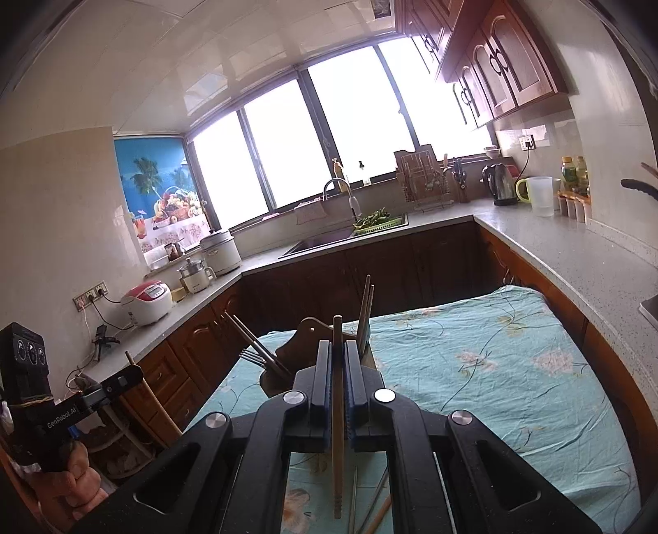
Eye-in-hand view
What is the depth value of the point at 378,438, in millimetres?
68 mm
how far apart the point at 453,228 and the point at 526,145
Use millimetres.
821 mm
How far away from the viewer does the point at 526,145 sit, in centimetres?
104.4 cm
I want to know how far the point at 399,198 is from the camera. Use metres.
1.645 m
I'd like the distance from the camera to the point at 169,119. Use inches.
61.0 in
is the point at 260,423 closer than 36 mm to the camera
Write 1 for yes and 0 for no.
0
